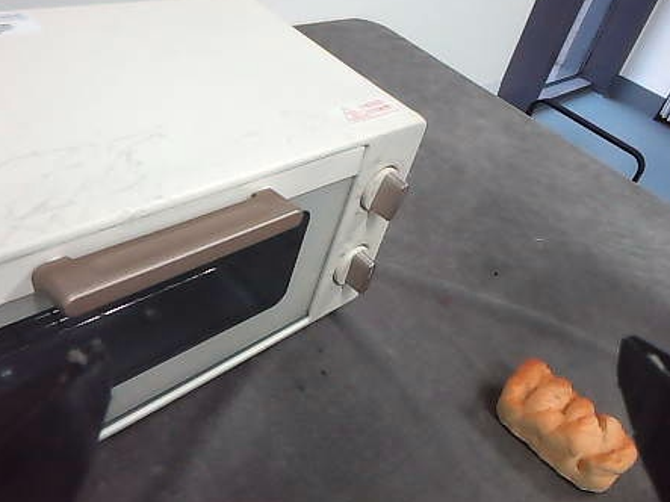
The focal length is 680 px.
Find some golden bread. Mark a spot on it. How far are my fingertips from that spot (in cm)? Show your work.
Where the fingertips would meet: pixel (372, 360), depth ~ 12.3 cm
Golden bread: pixel (566, 424), depth ~ 51.3 cm
Forward = object depth - fingertip depth = 51.3 - 12.3 = 39.0 cm
Right of the fingertips ~ 14.7 cm
Down from the fingertips ~ 14.1 cm
Total distance = sqrt(forward**2 + right**2 + down**2) = sqrt(39.0**2 + 14.7**2 + 14.1**2) = 44.0 cm
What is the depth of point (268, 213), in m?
0.36
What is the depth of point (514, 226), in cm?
79.9
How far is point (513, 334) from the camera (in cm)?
64.5
